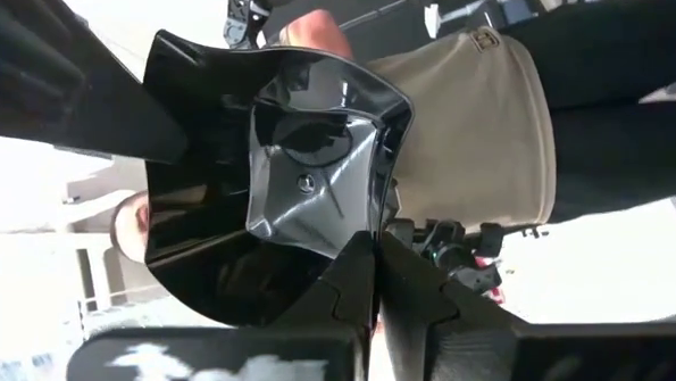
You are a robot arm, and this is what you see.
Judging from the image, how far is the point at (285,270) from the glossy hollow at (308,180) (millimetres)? 36 mm
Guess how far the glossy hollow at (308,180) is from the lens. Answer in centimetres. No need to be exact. 14 cm
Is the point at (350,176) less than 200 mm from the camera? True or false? true
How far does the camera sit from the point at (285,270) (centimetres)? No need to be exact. 14 cm
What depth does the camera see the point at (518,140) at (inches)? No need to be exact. 26 in
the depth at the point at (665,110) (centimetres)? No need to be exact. 63 cm
